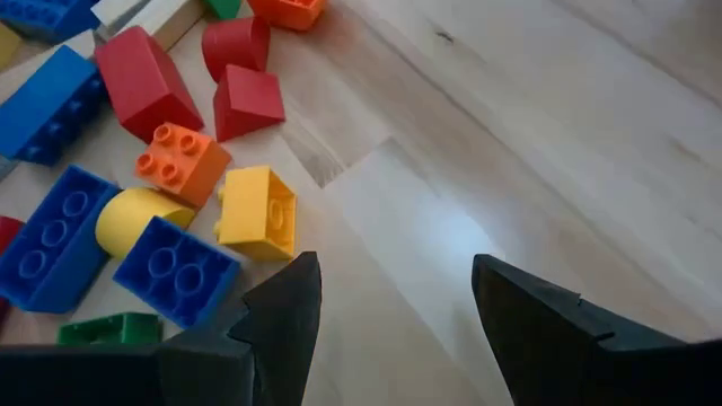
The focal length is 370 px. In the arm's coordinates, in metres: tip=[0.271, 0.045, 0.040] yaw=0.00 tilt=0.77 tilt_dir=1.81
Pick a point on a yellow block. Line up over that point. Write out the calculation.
Yellow block: pixel (254, 230)
Going straight down, the gripper lands at: (419, 293)
Error right in the image ≈ -0.059 m
Error up in the image ≈ 0.020 m
Image right, in the arm's axes = (cos(yaw), sin(yaw)) = (cos(0.00), sin(0.00)) = (1.000, 0.000)
Image up, in the arm's axes = (-sin(yaw), cos(yaw)) = (0.000, 1.000)
Move = error right * image right + error up * image up = -0.059 * (1.000, 0.000) + 0.020 * (0.000, 1.000) = (-0.059, 0.020) m
Target = tip + move = (0.271, 0.045) + (-0.059, 0.020) = (0.212, 0.065) m
Length of the move = sqrt((-0.059)^2 + 0.020^2) = 0.062 m
Lined up before moving (within 0.02 m)? 0.062 >= 0.02, so no
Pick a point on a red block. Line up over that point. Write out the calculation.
Red block: pixel (151, 100)
Going straight down, the gripper lands at: (419, 293)
Error right in the image ≈ -0.121 m
Error up in the image ≈ 0.090 m
Image right, in the arm's axes = (cos(yaw), sin(yaw)) = (cos(0.00), sin(0.00)) = (1.000, 0.000)
Image up, in the arm's axes = (-sin(yaw), cos(yaw)) = (0.000, 1.000)
Move = error right * image right + error up * image up = -0.121 * (1.000, 0.000) + 0.090 * (0.000, 1.000) = (-0.121, 0.090) m
Target = tip + move = (0.271, 0.045) + (-0.121, 0.090) = (0.150, 0.135) m
Length of the move = sqrt((-0.121)^2 + 0.090^2) = 0.151 m
Lined up before moving (within 0.02 m)? 0.151 >= 0.02, so no
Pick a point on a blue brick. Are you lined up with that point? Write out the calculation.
Blue brick: pixel (53, 258)
Going straight down, the gripper lands at: (419, 293)
Error right in the image ≈ -0.166 m
Error up in the image ≈ 0.016 m
Image right, in the arm's axes = (cos(yaw), sin(yaw)) = (cos(0.00), sin(0.00)) = (1.000, 0.000)
Image up, in the arm's axes = (-sin(yaw), cos(yaw)) = (0.000, 1.000)
Move = error right * image right + error up * image up = -0.166 * (1.000, 0.000) + 0.016 * (0.000, 1.000) = (-0.166, 0.016) m
Target = tip + move = (0.271, 0.045) + (-0.166, 0.016) = (0.105, 0.061) m
Length of the move = sqrt((-0.166)^2 + 0.016^2) = 0.167 m
Lined up (within 0.02 m)? 0.167 >= 0.02, so no
